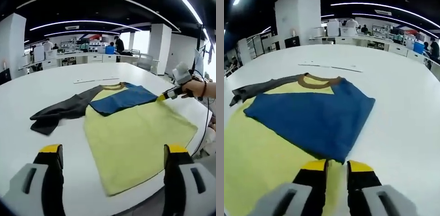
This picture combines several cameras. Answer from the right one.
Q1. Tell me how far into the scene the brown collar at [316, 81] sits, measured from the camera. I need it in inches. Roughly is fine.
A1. The brown collar at [316, 81] is at a depth of 11 in.

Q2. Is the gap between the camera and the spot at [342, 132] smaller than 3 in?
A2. no

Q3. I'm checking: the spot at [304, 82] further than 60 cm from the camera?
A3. no

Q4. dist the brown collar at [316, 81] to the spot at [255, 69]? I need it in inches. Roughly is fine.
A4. Going straight from the brown collar at [316, 81] to the spot at [255, 69] covers 25 in.

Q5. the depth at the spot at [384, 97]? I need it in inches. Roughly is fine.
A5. The range from the camera to the spot at [384, 97] is 9 in.

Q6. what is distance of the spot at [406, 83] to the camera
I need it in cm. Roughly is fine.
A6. The distance between the lens and the spot at [406, 83] is 28 cm.

